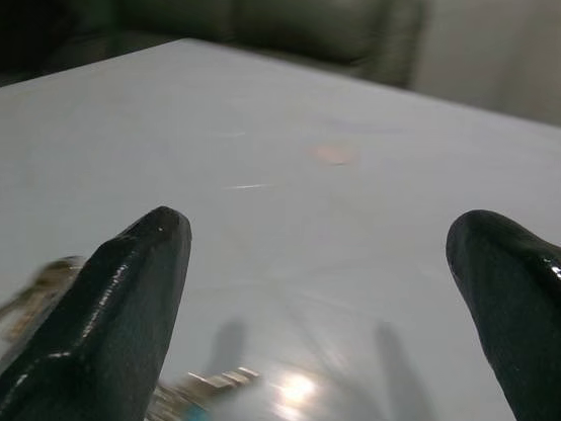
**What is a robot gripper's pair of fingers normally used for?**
Grasping and holding objects

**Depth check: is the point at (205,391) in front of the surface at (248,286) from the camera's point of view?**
Yep

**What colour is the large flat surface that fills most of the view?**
White

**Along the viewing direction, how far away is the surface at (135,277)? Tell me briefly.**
Somewhere near 6.8 centimeters.

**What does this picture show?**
Two dark, glossy gripper fingers reach over a shiny white surface, with some blurry metallic-looking items partly hidden near the left finger.

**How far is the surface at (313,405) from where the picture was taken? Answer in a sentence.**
The depth is 18.2 centimeters.

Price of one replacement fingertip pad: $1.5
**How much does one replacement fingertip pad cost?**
$1.5

